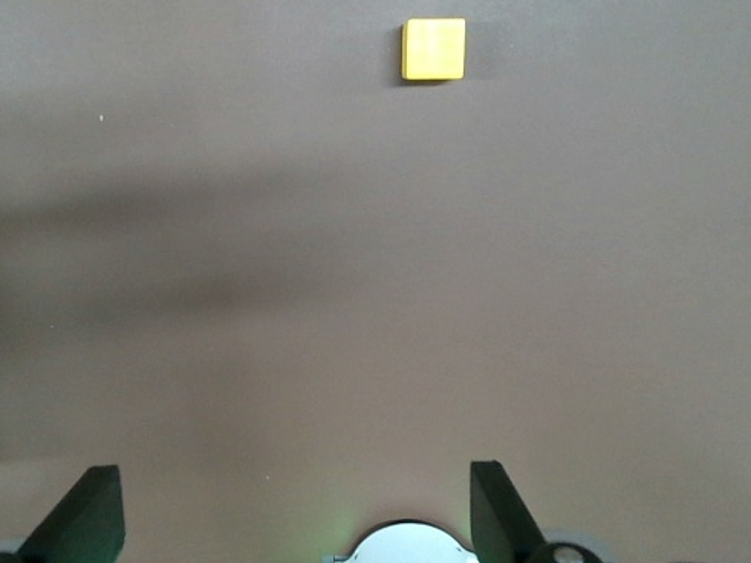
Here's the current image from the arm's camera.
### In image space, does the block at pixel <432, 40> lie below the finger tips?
no

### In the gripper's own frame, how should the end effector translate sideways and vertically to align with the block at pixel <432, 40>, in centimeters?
right 9.8, then up 20.5

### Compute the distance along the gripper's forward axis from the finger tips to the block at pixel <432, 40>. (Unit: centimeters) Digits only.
37.4

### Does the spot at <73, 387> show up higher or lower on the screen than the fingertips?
higher

